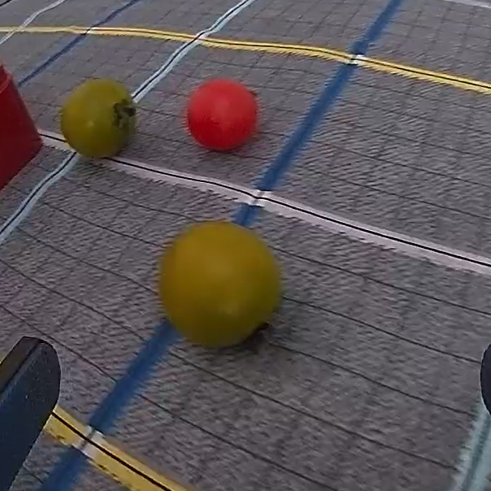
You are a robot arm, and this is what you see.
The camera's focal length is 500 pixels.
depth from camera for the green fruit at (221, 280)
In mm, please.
I'd say 134 mm.
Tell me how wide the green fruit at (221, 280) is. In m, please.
Around 0.035 m across.
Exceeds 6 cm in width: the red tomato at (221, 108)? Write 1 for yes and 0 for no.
0
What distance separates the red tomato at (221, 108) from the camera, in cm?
The camera is 20.6 cm from the red tomato at (221, 108).
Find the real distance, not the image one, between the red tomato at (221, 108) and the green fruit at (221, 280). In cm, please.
I get 9.4 cm.
